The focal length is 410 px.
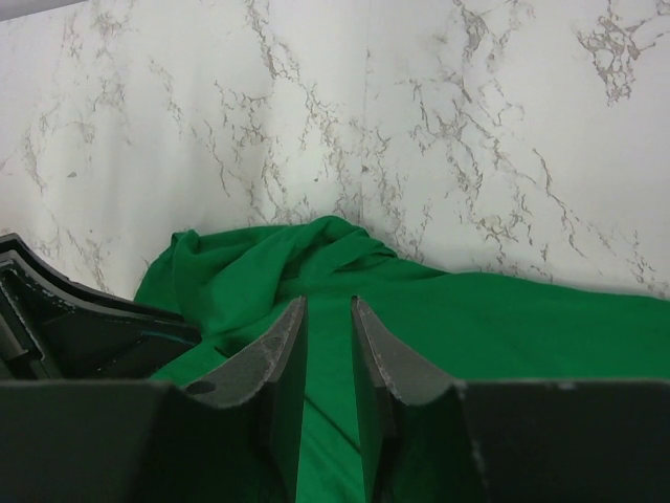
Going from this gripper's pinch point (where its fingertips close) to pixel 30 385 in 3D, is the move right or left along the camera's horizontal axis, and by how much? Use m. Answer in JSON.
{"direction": "left", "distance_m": 0.024}

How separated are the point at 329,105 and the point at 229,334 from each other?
0.600ft

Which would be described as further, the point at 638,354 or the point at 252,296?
the point at 252,296

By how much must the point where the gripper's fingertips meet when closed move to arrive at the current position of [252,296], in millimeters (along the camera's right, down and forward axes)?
(-52, 9, 127)

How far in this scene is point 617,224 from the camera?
230 millimetres

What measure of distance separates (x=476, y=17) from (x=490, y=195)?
0.383 feet

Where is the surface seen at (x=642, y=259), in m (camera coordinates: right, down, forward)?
(0.172, 0.004, 0.225)

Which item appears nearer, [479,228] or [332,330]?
[479,228]

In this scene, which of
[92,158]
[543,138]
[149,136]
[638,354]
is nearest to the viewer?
[638,354]

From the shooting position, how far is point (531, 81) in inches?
9.80

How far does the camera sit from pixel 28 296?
19.7cm

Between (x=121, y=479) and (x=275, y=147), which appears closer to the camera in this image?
(x=121, y=479)

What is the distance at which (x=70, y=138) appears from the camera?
0.396m

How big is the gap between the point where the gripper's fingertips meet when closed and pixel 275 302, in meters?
0.151

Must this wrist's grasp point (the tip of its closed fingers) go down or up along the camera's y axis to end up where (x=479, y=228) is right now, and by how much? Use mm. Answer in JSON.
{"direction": "up", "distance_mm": 35}

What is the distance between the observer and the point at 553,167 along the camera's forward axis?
0.243m

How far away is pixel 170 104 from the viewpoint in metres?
0.352

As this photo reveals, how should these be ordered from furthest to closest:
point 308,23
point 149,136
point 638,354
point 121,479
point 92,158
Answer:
point 92,158 → point 149,136 → point 308,23 → point 638,354 → point 121,479

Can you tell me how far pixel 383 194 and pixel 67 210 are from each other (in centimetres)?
31.3

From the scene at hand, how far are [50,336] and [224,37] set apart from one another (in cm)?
26.0

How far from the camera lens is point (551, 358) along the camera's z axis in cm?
23.5

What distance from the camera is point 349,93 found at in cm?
29.2

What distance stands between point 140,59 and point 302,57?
0.164m

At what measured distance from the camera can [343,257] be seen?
10.44 inches

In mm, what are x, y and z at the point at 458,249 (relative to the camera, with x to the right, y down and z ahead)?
(80, -2, 261)

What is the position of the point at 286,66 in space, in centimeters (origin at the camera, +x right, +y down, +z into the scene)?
(-3.6, -14.2, 31.2)

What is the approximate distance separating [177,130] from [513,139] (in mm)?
265
